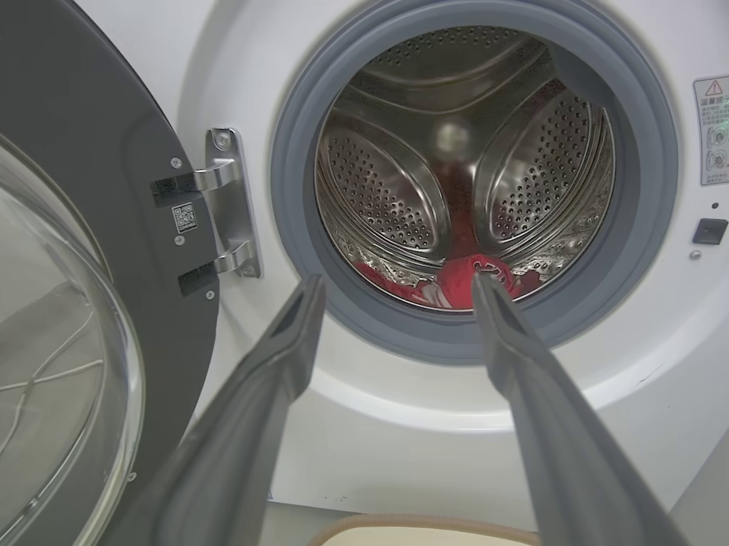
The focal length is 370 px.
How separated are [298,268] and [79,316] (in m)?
0.170

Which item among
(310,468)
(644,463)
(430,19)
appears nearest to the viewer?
(430,19)

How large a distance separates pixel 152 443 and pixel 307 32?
1.099 ft

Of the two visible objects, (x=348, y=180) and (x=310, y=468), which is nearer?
(x=310, y=468)

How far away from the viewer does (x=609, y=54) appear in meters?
0.231

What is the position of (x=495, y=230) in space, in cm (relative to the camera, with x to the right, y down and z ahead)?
(25.6, -8.3, 71.1)

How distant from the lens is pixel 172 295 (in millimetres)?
301

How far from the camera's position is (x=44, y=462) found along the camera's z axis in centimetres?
26.8

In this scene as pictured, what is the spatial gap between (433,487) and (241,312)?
0.327 metres

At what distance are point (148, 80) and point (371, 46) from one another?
17.2 centimetres

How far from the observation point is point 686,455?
0.375 metres

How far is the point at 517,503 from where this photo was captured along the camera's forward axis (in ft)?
1.529

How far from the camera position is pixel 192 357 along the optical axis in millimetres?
331

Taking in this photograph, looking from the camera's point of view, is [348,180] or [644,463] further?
[348,180]

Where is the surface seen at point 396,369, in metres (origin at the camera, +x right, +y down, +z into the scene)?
(0.035, 0.107, 0.416)

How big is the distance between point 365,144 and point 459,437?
50.5cm

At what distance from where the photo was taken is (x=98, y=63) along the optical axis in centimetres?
22.5

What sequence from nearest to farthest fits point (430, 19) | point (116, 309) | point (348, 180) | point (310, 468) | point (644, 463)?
point (116, 309) → point (430, 19) → point (644, 463) → point (310, 468) → point (348, 180)

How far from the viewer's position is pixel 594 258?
1.129 ft

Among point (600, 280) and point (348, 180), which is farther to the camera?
point (348, 180)

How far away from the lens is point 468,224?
712mm

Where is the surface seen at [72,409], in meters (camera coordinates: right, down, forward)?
(-0.200, 0.094, 0.276)

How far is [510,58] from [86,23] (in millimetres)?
551
